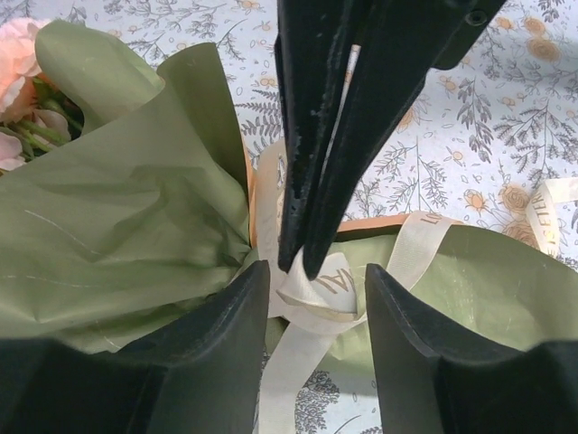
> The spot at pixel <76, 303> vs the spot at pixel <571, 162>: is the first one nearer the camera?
Yes
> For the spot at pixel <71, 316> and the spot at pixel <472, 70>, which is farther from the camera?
Probably the spot at pixel <472, 70>.
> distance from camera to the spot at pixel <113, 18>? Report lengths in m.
0.413 meters from the camera.
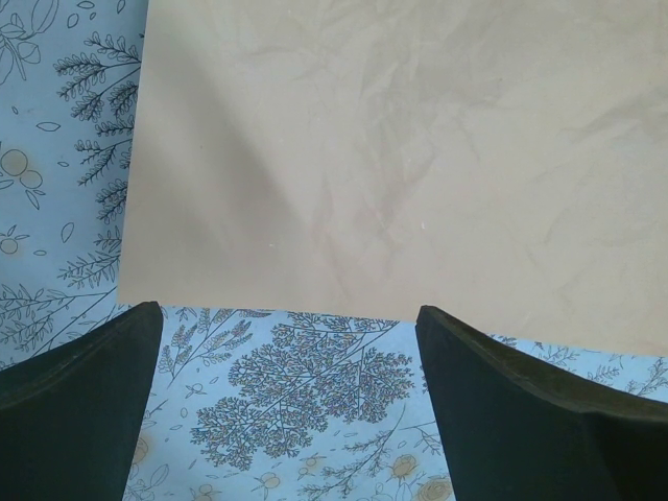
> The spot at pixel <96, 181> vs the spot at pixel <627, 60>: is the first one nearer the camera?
Yes
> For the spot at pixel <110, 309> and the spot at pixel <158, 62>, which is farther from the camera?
Probably the spot at pixel <110, 309>.
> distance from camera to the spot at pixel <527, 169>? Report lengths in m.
0.255 meters from the camera.
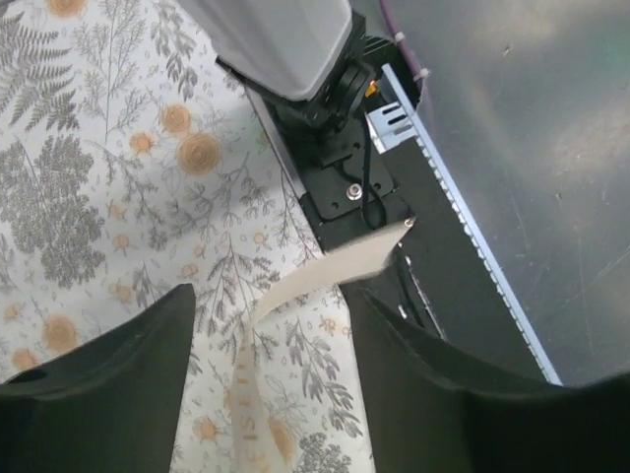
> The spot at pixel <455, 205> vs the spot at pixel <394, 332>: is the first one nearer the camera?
No
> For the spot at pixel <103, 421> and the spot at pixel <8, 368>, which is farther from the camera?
Probably the spot at pixel <8, 368>.
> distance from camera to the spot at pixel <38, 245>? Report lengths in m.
0.356 meters from the camera.
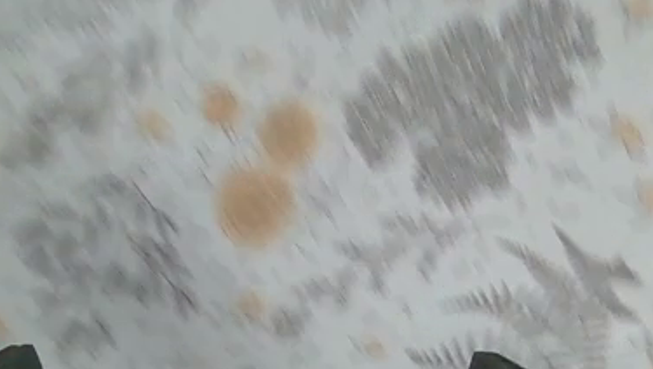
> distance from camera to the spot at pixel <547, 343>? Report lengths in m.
0.379 meters from the camera.
